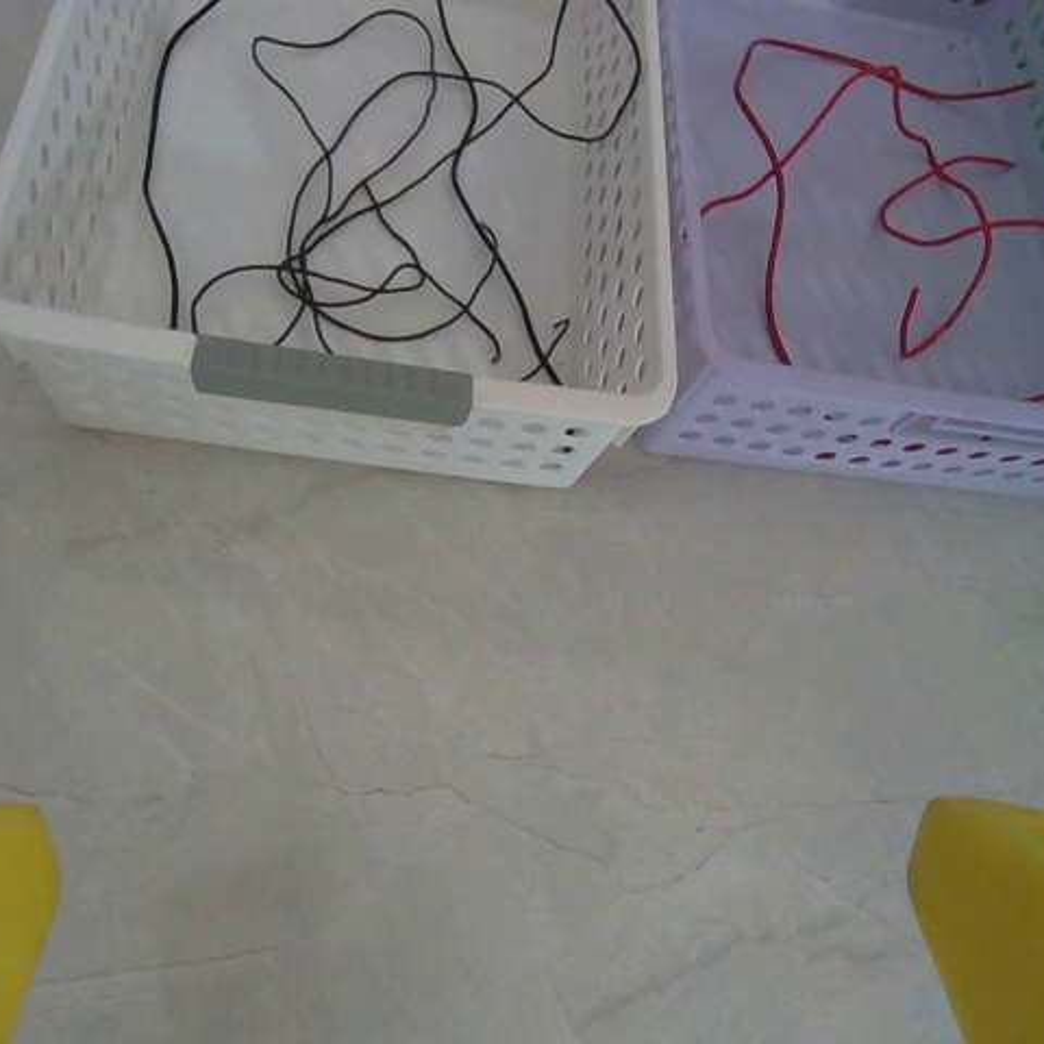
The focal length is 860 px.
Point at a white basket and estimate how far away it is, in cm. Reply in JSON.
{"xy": [64, 277], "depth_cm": 29.4}
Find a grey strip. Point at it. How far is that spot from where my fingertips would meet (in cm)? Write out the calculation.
Where the fingertips would meet: pixel (482, 848), depth: about 9.3 cm
Grey strip: pixel (229, 368), depth: about 23.8 cm
Forward = object depth - fingertip depth = 23.8 - 9.3 = 14.5 cm
Right of the fingertips: about -6.9 cm
Down from the fingertips: about -7.9 cm
Straight-line distance = sqrt(forward^2 + right^2 + down^2) = sqrt(14.5^2 + (-6.9)^2 + (-7.9)^2) = 17.9 cm
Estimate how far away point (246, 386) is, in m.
0.243
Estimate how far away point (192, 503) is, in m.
0.307
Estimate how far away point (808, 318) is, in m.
0.397
